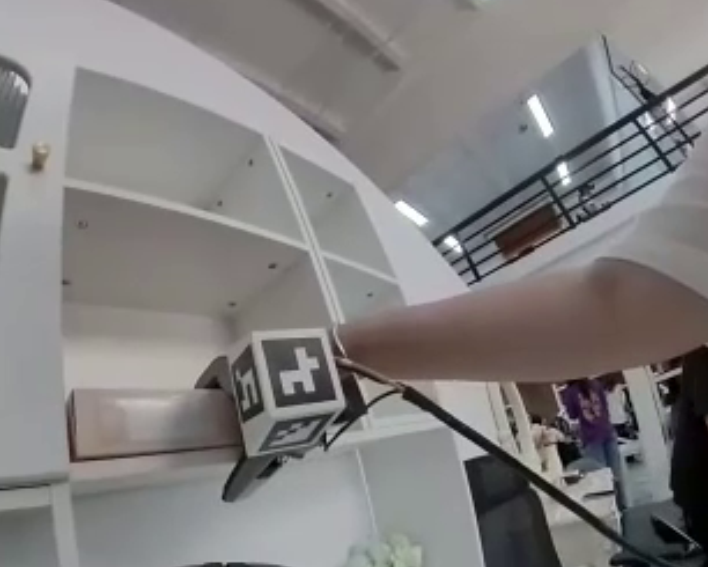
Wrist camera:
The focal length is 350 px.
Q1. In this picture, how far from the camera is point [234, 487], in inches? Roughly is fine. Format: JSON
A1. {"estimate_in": 11}

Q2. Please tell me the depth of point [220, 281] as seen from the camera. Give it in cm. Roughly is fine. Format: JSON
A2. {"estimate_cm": 55}

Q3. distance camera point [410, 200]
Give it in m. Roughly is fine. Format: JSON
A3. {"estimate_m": 6.03}

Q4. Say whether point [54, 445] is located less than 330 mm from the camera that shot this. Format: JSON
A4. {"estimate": true}

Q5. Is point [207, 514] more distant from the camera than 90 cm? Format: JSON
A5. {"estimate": false}

